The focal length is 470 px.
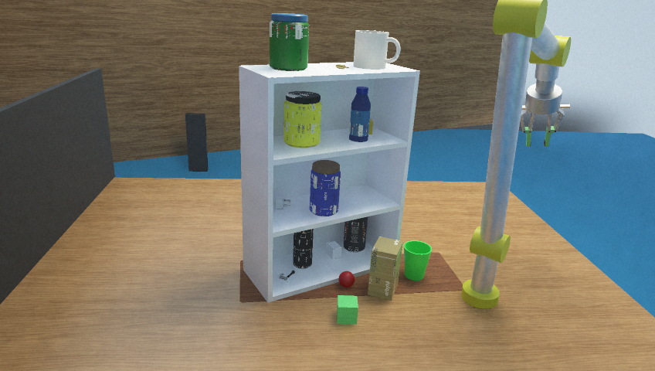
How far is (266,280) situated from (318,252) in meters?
0.266

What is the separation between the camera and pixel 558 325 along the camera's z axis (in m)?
1.151

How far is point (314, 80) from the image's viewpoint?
40.37 inches

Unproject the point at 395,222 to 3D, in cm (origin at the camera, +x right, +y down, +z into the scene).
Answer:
(18.9, 10.3, 132.4)

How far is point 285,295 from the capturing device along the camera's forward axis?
3.925 feet

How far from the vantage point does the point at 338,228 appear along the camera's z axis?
143.2cm

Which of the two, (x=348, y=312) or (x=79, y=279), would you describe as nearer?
(x=348, y=312)

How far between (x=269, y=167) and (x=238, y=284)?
0.376 m

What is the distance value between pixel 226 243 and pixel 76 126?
0.632 m

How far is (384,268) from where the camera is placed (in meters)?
1.182

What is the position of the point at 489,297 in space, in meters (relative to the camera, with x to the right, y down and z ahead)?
(0.404, 0.281, 1.183)

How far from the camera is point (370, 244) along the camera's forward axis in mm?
1449

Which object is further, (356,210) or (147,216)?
(147,216)

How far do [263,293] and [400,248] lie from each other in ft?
1.199

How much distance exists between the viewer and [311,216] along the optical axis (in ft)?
3.946

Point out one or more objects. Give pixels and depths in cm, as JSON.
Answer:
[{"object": "cup", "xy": [415, 260], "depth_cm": 126.8}, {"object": "block", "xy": [334, 250], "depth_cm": 134.6}, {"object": "can", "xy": [303, 249], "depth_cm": 127.6}]

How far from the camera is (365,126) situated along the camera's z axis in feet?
3.909

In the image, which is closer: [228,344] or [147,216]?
[228,344]
